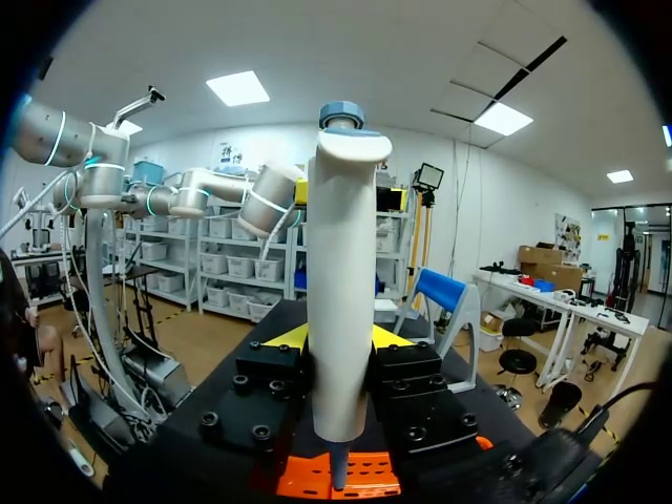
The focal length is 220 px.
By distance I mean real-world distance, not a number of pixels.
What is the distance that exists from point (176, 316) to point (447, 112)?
4018mm

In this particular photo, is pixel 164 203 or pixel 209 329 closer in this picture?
pixel 164 203

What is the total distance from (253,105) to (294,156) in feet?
2.96

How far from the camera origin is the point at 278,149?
106.60 inches

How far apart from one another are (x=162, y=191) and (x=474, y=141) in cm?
351.5

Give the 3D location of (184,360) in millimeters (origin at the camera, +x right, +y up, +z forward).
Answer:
(-1286, -947, 1299)

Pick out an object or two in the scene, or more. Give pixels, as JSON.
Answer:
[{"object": "pipette", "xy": [341, 263]}]

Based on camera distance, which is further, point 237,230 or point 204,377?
point 237,230

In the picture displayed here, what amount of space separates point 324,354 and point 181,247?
11.806 feet

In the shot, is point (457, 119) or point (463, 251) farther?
point (463, 251)

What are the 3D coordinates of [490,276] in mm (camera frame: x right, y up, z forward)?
(1719, -355, 2098)

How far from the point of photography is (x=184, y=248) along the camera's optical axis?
2736 millimetres

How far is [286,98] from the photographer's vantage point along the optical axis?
2086 mm

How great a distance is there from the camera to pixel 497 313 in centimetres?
234.2

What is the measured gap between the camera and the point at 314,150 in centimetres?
270.0

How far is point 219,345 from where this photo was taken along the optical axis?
169.2 cm

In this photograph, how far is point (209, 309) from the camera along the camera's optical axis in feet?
7.52

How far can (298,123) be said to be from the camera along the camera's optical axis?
2689 millimetres
